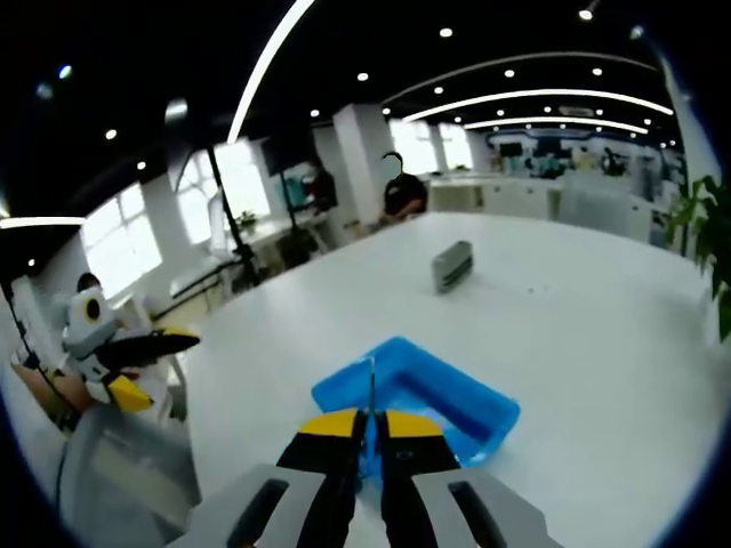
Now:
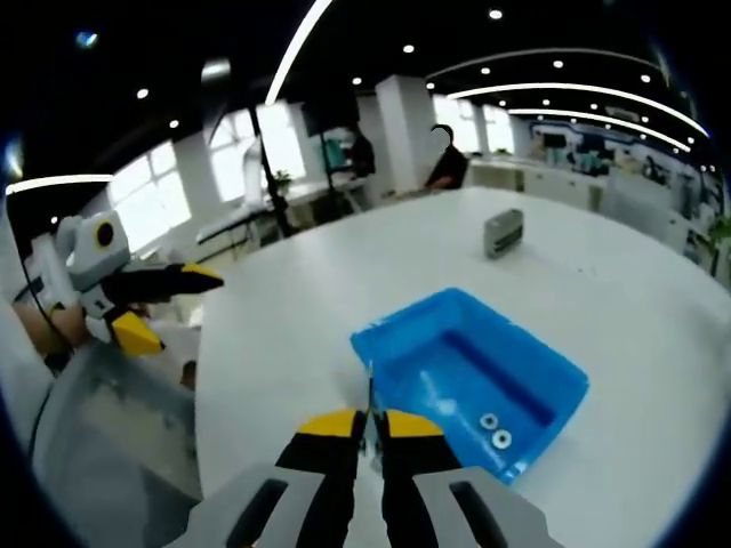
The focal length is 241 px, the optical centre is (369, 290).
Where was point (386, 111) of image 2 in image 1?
[344, 141]
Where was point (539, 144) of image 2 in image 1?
[496, 155]
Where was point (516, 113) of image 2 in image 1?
[472, 127]
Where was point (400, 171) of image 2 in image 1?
[362, 202]
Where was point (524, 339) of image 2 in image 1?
[459, 377]
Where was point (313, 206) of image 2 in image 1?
[279, 244]
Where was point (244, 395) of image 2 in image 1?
[234, 442]
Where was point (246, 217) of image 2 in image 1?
[215, 269]
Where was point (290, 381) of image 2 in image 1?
[270, 427]
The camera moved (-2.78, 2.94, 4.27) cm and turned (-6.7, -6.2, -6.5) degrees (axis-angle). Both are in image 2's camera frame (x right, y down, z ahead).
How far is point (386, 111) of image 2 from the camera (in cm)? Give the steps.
Same point in image 1: (344, 141)
Lens distortion: too large to triangulate
Depth by eye ≈ 311.8 cm
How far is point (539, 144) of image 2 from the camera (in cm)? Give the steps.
Same point in image 1: (496, 155)
Lens distortion: too large to triangulate
Depth by eye ≈ 332.4 cm
